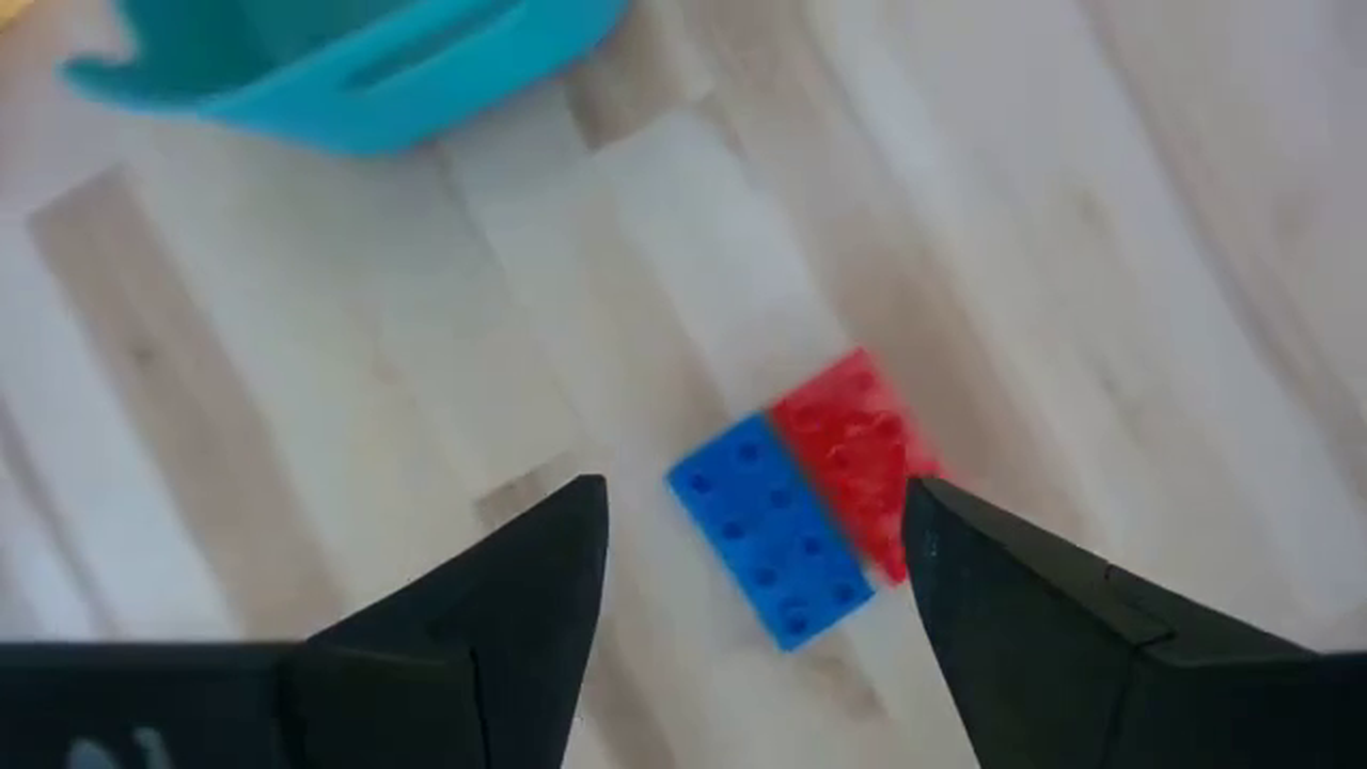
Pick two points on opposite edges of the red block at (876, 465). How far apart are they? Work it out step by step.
True size: about 3.2 cm
Opposite edges: (825, 500), (917, 438)
Apparent size = sqrt((917 - 825)^2 + (500 - 438)^2) = 111 px
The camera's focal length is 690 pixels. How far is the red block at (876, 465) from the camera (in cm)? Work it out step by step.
Distance = focal length * true size / apparent size = 690 * 3.2 / 111 = 19.9 cm
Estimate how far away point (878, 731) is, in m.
0.22
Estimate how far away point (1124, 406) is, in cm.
21.2
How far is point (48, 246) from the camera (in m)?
0.22
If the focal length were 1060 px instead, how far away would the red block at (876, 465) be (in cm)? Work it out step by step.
Distance = focal length * true size / apparent size = 1060 * 3.2 / 111 = 30.6 cm
